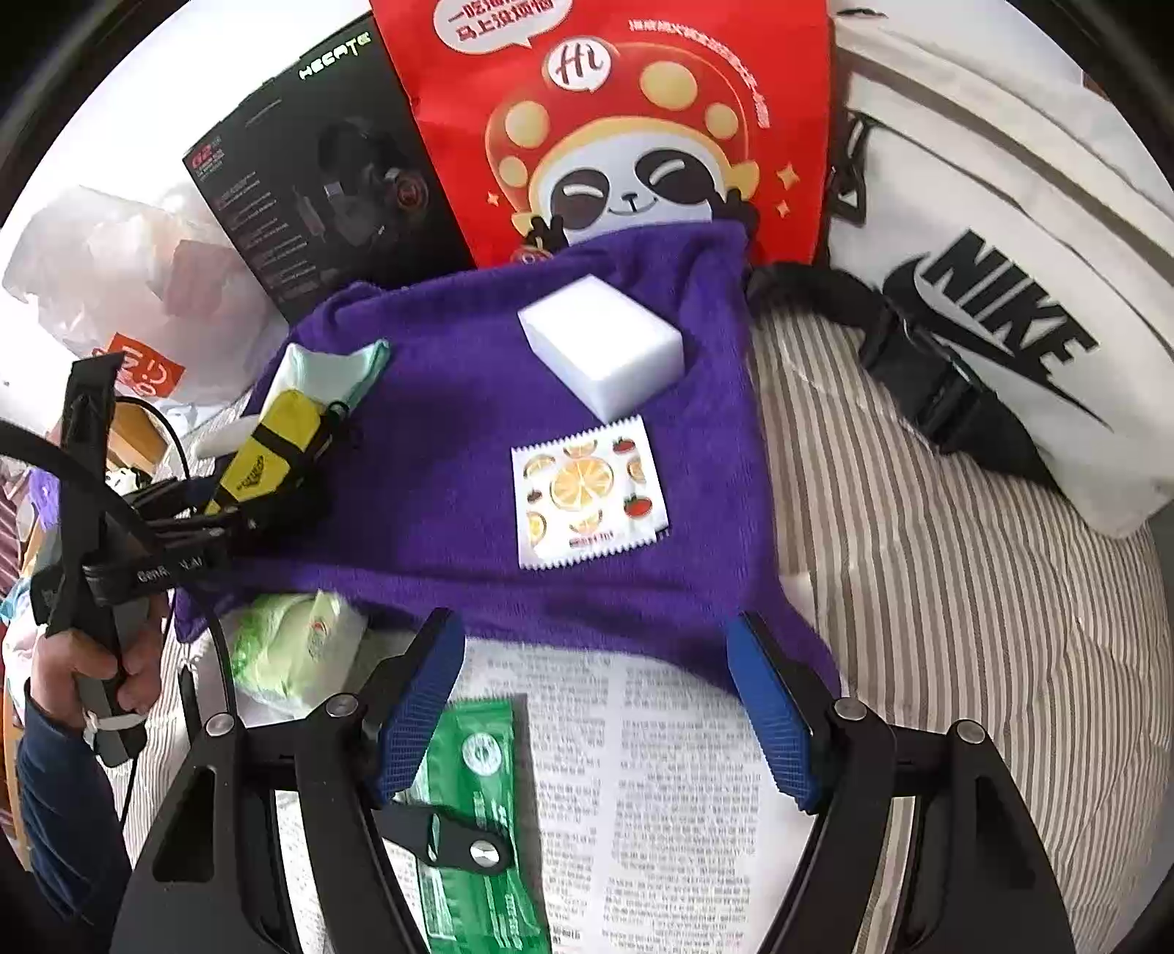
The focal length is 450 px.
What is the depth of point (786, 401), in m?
0.210
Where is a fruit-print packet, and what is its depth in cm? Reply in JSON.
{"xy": [587, 493], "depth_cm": 19.3}
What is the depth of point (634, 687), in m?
0.158
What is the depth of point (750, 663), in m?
0.096
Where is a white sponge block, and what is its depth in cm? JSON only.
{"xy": [601, 351], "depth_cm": 19.8}
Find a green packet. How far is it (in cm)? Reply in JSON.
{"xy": [478, 806], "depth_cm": 14.0}
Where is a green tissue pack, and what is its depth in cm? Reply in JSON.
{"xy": [292, 646], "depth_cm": 14.7}
